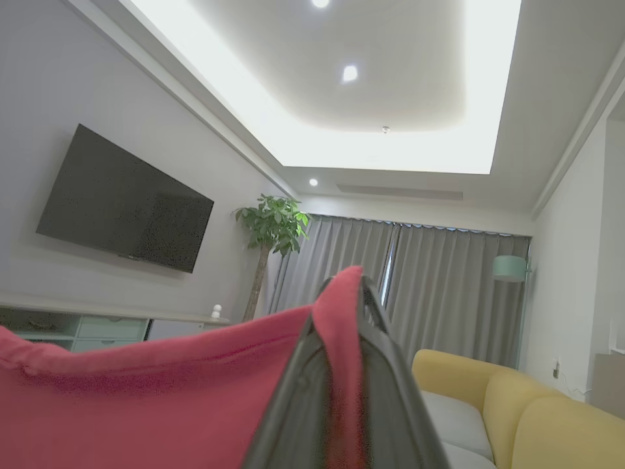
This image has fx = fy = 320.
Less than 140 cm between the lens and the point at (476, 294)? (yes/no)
No
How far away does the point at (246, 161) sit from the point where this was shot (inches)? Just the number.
142.9
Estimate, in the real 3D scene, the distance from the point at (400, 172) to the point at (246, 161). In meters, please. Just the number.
1.666
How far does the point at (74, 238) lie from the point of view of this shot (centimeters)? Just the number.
214.1
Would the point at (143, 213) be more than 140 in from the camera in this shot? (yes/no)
No
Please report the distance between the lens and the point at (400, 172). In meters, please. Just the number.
3.380
